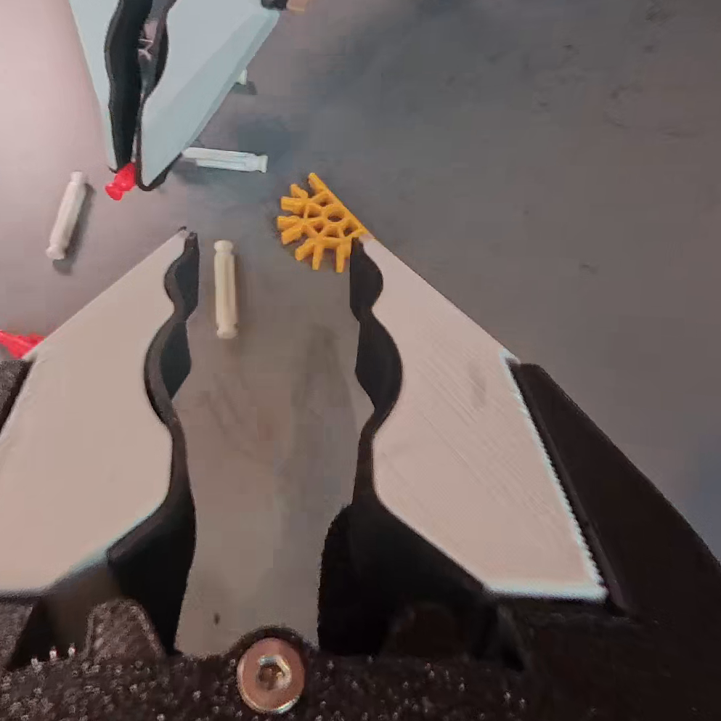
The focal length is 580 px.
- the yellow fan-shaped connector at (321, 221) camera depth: 192 millimetres
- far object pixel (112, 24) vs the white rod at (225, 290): the white rod at (225, 290)
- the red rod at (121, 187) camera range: 167 millimetres
